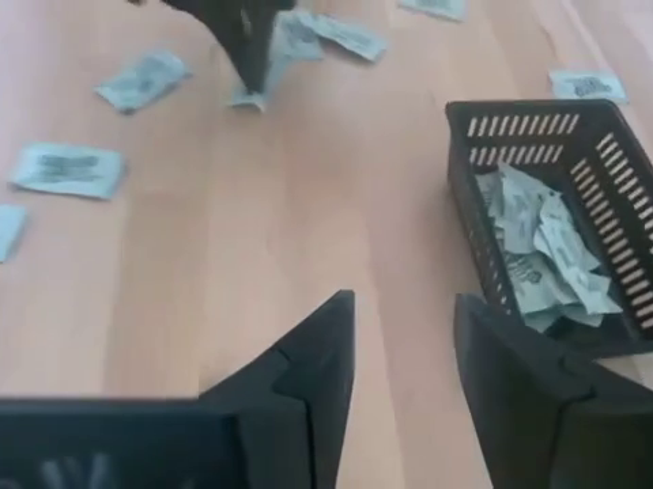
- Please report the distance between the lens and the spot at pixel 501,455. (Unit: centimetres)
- 8 centimetres
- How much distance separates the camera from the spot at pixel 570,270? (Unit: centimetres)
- 22 centimetres
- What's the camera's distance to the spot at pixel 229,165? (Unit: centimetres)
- 29 centimetres
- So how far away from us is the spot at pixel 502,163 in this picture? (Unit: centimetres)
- 28 centimetres
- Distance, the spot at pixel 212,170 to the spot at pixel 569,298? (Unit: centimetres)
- 22 centimetres
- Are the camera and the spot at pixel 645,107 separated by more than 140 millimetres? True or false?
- true
